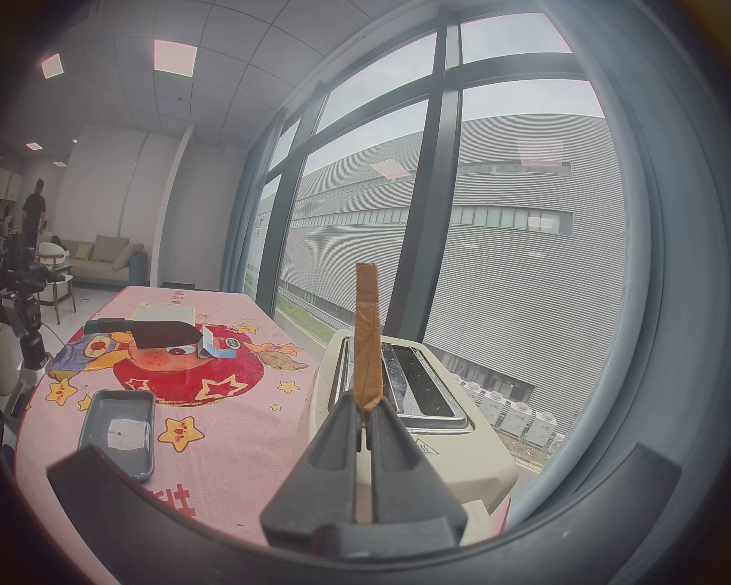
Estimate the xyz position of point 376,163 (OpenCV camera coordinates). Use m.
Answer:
(0.056, -0.639, 0.876)

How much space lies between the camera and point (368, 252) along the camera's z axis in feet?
2.845

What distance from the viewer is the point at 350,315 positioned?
3.045 feet

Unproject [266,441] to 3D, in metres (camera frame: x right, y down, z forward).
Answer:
(-0.129, 0.196, 0.203)

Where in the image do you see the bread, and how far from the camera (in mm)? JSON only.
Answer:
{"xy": [366, 335], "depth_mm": 87}

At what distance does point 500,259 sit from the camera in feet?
1.616

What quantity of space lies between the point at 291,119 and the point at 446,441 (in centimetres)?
322.1

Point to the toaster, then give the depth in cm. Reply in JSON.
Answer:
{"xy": [416, 414], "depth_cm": 11.0}

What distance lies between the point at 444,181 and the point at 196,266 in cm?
404.9

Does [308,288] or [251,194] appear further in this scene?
[251,194]

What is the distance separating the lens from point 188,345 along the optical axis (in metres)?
0.347

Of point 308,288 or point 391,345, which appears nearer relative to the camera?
point 391,345

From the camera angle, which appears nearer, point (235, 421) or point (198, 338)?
point (235, 421)

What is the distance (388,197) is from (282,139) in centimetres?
241.5

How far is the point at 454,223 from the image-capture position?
0.607 meters

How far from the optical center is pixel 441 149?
57.7 centimetres

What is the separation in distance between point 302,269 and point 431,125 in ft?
3.624

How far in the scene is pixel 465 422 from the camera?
105mm

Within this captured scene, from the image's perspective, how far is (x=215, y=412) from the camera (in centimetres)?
21.7
